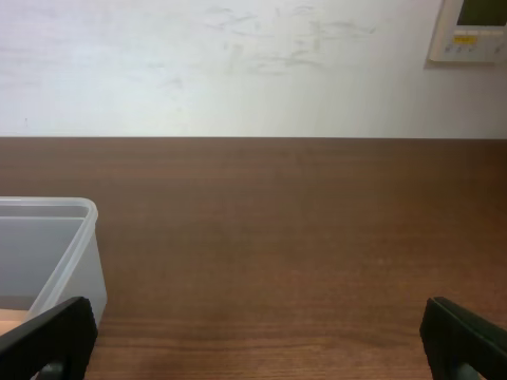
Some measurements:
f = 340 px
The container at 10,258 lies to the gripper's left.
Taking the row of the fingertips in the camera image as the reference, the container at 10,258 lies above it.
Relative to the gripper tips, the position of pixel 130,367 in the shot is lower.
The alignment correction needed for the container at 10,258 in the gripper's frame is 8.1 inches left and 3.9 inches down.
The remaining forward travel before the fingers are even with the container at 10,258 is 6.3 inches.
